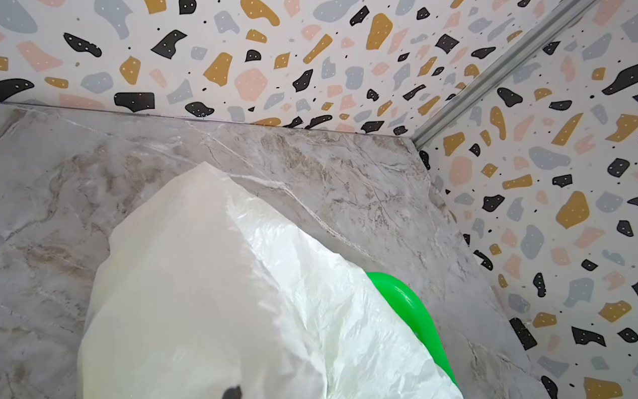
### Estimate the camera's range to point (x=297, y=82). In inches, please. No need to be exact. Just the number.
22

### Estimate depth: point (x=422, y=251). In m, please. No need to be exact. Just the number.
0.67

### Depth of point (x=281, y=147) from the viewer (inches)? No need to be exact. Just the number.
23

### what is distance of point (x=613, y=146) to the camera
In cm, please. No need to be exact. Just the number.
67

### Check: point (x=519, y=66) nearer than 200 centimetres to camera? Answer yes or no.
yes

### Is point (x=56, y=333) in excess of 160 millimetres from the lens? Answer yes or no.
yes

